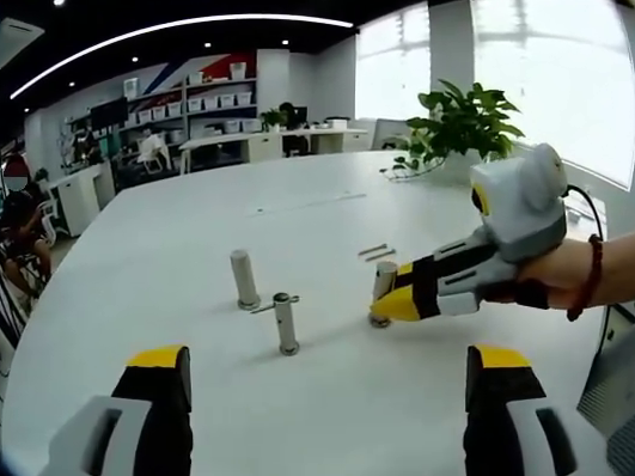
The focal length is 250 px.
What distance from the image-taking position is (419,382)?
0.567 feet

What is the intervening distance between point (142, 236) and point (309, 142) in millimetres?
3763

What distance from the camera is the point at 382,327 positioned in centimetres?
23.4

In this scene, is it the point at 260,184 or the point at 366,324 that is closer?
the point at 366,324

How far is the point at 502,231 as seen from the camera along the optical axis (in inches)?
5.48

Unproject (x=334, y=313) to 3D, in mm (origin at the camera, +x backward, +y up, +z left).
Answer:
(-254, -79, -17)

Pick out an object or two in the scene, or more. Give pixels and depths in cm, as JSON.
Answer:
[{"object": "pins", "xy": [285, 324], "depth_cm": 19.1}]

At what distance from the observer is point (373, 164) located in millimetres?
965

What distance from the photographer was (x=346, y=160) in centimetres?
102.7

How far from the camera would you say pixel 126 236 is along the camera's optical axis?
42.6 cm

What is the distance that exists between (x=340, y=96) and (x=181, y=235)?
485.2 centimetres

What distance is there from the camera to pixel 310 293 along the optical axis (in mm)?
284

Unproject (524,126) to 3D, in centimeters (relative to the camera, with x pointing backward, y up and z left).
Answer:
(-157.3, 103.3, -189.1)

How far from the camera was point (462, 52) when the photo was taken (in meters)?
1.818

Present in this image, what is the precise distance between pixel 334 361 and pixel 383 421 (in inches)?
2.74

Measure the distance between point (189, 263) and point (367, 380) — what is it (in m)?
0.289

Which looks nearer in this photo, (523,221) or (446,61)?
(523,221)
